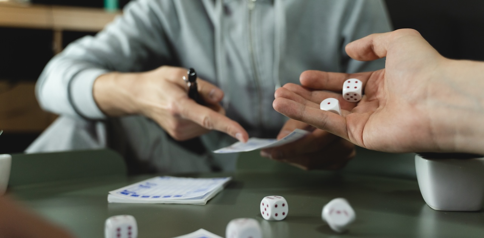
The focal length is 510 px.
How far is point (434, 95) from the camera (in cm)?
50.6
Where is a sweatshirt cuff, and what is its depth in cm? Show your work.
Position in the image: (86, 93)
Edge pixels: (84, 70), (87, 117)
Apparent span = sqrt((87 - 84)**2 + (117 - 70)**2) = 47 px
True span ~ 8.2 cm
Distance = focal length * true span / apparent span = 510 * 8.2 / 47 = 89.0 cm
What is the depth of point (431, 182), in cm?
51.8
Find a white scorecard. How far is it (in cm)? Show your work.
Position in the image: (262, 143)
Edge pixels: (213, 152), (308, 132)
Apparent span = sqrt((308 - 213)**2 + (152 - 132)**2) = 97 px
True span ~ 12.2 cm
Distance = focal length * true span / apparent span = 510 * 12.2 / 97 = 64.1 cm
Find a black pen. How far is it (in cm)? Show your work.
Position in the image: (193, 87)
Edge pixels: (190, 67), (198, 103)
Apparent span = sqrt((198 - 190)**2 + (103 - 67)**2) = 37 px
True span ~ 5.1 cm
Distance = focal length * true span / apparent span = 510 * 5.1 / 37 = 70.3 cm
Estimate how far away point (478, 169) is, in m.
0.504
